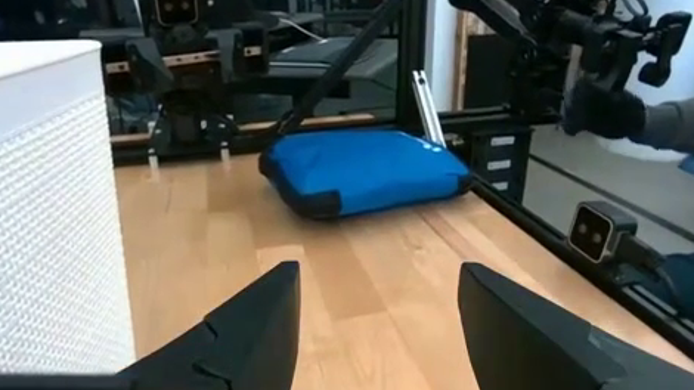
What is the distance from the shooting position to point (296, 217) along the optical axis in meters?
0.518

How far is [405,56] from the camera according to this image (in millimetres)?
747

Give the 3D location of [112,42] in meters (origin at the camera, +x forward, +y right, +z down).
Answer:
(0.509, -0.254, -0.166)

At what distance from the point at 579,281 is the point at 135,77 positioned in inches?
19.44

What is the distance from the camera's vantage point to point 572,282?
1.347ft

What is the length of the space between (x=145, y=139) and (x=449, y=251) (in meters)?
0.490

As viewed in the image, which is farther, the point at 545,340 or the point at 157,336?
the point at 157,336

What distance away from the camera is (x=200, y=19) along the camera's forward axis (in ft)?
1.775

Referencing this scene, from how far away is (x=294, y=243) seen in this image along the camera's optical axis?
468mm

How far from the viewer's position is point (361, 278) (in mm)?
413

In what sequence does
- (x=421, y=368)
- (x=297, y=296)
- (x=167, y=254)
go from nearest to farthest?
(x=297, y=296) → (x=421, y=368) → (x=167, y=254)

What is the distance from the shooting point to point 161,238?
1.567 feet

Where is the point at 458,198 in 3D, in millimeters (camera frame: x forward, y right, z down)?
(561, 129, 4)

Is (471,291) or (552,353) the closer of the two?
(552,353)

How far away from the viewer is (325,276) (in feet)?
1.364

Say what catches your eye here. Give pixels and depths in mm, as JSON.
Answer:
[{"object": "blue zip pouch", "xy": [365, 173], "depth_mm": 535}]

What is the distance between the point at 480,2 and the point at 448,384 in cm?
69.1

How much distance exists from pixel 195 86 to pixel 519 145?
1.690 ft
